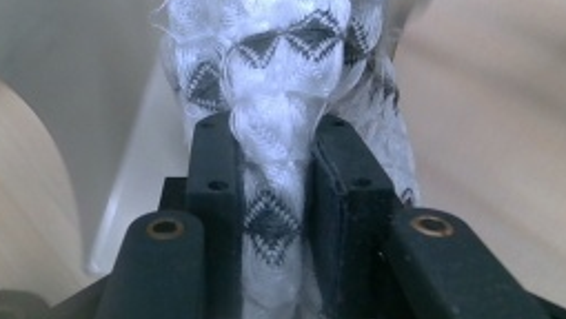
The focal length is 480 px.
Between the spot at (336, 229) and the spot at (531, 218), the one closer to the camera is the spot at (336, 229).
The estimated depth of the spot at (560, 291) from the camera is 16.3 cm.
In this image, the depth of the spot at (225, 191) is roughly 7.5 cm.
